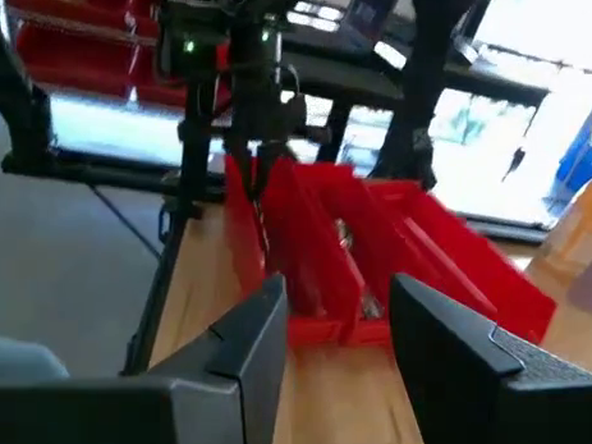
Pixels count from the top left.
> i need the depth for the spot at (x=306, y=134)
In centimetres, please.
49.4
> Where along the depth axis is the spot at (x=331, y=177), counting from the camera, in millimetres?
662
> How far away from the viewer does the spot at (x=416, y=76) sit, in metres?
0.617
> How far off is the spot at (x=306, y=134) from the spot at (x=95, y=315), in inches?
42.8
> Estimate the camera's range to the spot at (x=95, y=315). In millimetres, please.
1286
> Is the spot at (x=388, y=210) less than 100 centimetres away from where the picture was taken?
yes
